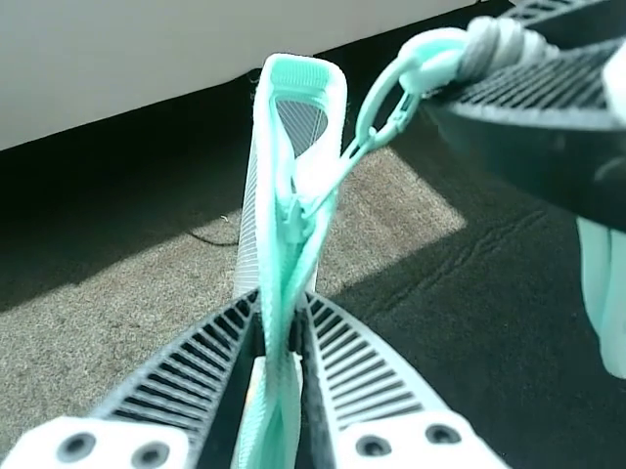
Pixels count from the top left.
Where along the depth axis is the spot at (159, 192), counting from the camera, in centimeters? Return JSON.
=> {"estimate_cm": 41.7}
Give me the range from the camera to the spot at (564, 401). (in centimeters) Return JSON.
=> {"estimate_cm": 30.5}
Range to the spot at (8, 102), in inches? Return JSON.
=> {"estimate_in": 14.4}
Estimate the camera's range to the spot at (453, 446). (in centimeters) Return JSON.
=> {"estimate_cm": 7.2}
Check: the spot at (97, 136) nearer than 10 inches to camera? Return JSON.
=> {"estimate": false}
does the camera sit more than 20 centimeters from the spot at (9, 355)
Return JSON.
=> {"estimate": true}
